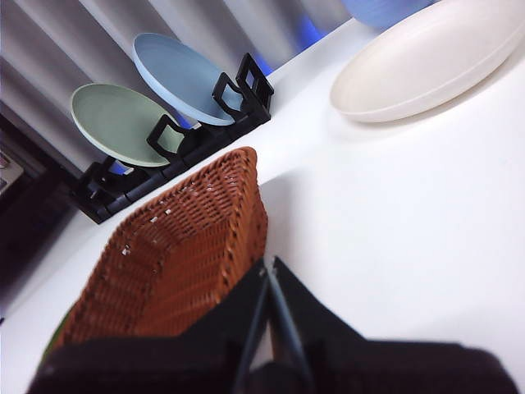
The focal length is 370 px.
the basket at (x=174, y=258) side-to-side offset from the gripper axis:
10.6 cm left
forward gap from the gripper tips along the gripper's pointing direction to the basket:
25.5 cm
